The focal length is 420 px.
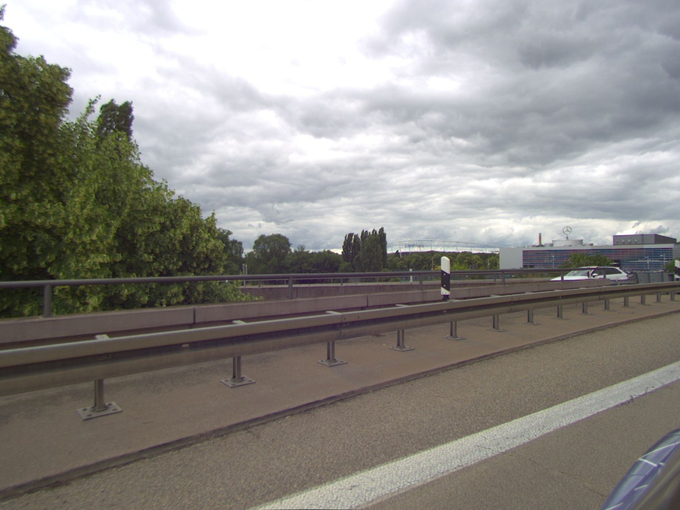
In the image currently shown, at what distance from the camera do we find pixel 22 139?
6.70 m

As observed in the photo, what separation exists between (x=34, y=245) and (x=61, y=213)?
0.96 m

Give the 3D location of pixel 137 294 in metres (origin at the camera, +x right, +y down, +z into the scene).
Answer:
(-3.40, 0.64, 6.87)

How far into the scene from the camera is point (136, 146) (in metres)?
8.73

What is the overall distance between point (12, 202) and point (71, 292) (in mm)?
1900

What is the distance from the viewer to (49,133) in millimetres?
6910

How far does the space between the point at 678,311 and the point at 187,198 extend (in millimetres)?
12801

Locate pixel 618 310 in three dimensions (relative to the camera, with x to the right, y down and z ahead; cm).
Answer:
(684, 132, 1089)

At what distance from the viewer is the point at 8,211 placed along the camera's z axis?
20.2ft

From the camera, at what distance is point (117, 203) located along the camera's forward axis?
24.5 ft

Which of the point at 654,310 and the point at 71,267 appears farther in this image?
the point at 654,310

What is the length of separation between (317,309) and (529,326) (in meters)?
4.36

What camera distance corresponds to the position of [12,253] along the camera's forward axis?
648 centimetres

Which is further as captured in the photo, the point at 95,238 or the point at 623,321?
the point at 623,321

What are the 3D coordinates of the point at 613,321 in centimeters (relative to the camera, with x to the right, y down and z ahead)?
(571, 133, 926)

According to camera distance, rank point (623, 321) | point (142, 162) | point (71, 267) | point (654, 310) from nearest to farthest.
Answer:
point (71, 267) → point (142, 162) → point (623, 321) → point (654, 310)

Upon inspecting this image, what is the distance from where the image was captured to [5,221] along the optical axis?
6115mm

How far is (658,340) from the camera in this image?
7.66 meters

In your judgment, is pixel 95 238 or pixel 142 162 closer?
pixel 95 238

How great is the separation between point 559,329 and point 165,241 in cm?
758

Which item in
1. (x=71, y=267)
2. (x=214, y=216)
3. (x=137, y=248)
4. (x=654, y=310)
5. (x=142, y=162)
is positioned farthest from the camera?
(x=654, y=310)

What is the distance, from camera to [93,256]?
613cm

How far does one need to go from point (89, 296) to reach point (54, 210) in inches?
58.2
